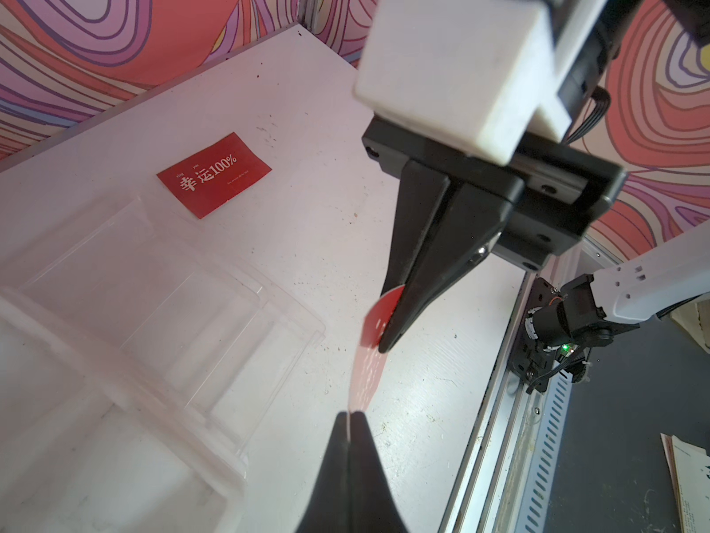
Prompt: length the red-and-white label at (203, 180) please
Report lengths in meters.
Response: 0.141 m

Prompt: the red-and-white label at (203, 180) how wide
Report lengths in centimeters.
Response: 9.5 cm

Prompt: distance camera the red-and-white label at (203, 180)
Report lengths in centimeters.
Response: 46.7 cm

